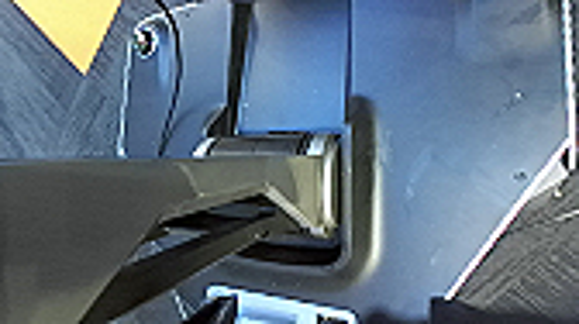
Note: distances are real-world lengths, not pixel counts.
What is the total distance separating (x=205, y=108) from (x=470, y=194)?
1.292 ft

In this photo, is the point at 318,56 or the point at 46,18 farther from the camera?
the point at 46,18

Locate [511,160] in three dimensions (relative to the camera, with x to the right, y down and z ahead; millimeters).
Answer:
(255, -5, 330)

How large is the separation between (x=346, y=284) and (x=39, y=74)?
1230 millimetres

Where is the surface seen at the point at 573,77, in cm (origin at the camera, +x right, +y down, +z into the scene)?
(30.9, -9.2, 31.5)

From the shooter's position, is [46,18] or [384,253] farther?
[46,18]

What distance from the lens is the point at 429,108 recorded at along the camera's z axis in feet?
1.202

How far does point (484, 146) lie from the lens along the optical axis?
0.341m

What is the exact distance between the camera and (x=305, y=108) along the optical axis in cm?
45.8

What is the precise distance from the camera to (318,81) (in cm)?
45.2

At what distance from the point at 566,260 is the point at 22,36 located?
164.7cm

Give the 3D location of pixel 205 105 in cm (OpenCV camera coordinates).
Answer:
(-12.5, -9.8, 49.3)

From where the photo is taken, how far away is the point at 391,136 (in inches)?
15.04

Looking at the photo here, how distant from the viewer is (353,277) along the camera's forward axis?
0.397 m

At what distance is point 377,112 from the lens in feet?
1.279

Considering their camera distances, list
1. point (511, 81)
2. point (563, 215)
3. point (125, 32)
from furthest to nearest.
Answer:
point (125, 32) → point (563, 215) → point (511, 81)

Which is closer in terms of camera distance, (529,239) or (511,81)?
(511,81)

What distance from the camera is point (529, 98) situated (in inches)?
12.85

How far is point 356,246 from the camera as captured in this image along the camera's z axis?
39.3 cm

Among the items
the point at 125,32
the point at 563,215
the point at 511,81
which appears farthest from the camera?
the point at 125,32

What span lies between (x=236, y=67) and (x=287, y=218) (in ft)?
0.980

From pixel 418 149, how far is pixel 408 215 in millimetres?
82

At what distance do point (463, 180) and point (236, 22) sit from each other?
1.320 ft
